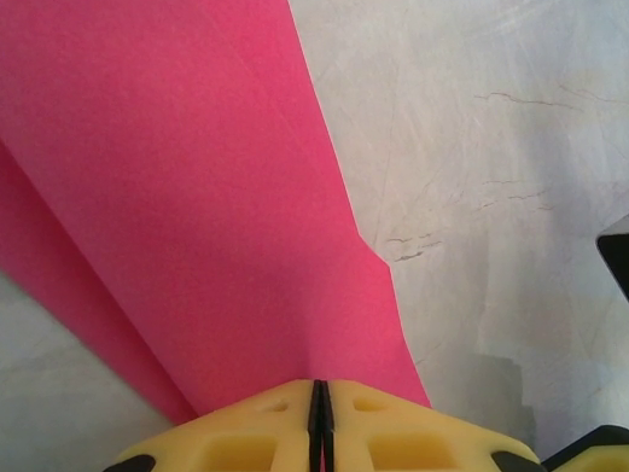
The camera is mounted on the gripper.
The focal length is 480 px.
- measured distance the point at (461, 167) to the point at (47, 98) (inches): 4.0
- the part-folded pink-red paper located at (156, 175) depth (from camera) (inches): 3.0
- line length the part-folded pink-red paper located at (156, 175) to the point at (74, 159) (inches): 0.5
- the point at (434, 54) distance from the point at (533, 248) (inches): 2.9
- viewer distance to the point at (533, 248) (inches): 6.1
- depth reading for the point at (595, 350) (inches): 7.3
